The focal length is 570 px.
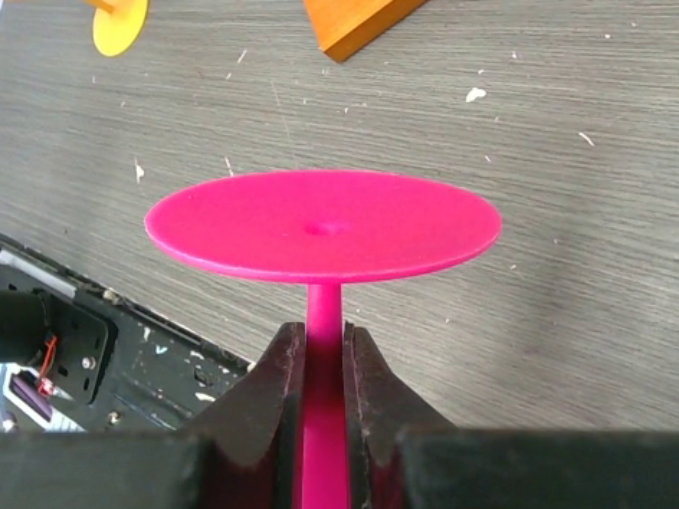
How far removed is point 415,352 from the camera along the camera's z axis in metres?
0.307

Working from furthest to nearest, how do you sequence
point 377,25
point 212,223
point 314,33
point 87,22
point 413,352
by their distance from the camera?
point 87,22 > point 314,33 > point 377,25 > point 413,352 > point 212,223

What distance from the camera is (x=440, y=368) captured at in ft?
0.979

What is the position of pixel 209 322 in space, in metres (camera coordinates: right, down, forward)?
(-0.091, 0.048, 0.395)

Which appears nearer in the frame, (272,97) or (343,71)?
(343,71)

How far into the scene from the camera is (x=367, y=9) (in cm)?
33.2

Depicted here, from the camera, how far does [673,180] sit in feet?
0.826

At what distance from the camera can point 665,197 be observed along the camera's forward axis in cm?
25.3

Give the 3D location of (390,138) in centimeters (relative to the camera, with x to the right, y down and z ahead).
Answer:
(3.0, -6.8, 33.4)

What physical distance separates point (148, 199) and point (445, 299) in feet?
0.862

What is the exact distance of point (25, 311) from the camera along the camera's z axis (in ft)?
1.508

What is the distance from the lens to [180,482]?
37 mm

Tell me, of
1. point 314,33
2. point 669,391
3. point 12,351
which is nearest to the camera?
point 669,391

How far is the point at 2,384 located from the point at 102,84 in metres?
0.299

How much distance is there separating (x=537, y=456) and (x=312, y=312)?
98mm

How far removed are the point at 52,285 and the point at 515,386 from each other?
1.345 ft

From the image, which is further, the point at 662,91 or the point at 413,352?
the point at 413,352

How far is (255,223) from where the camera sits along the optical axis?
0.411 ft

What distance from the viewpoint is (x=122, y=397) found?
429 millimetres

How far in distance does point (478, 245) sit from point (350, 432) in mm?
46

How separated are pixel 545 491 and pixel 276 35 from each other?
0.403 m

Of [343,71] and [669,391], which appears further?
[343,71]

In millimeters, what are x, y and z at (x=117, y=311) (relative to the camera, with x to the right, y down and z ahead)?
(-178, 46, 449)
